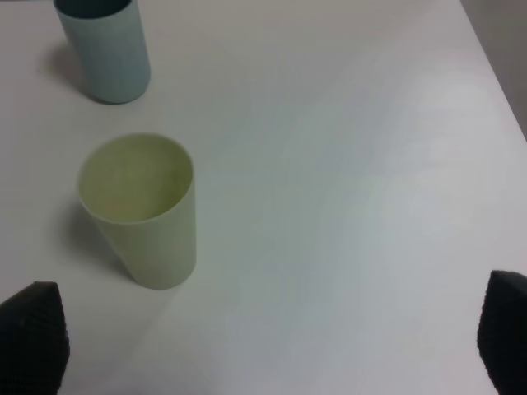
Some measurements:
Question: In a sideways sweep starting at the far right edge of the camera view, does the gripper line up with the pale yellow-green plastic cup near (x=136, y=180) before or after its current spot?
Answer: after

Question: Rotate the picture 90 degrees clockwise: which edge, top or bottom, is the teal cup near (x=103, y=29) now closer to?
Answer: top

Question: In normalised coordinates running from -1 at the left edge to +1 at the right edge, is the pale yellow-green plastic cup near (x=136, y=180)'s horizontal coordinate positive or negative?
Answer: negative

